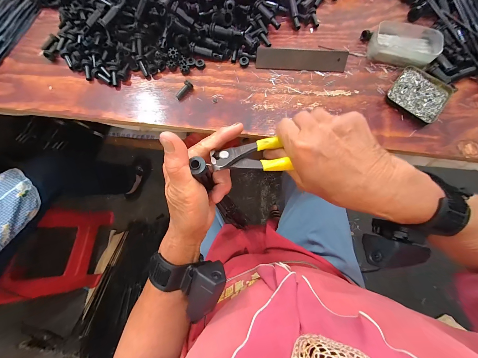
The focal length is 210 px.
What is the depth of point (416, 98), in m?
0.38
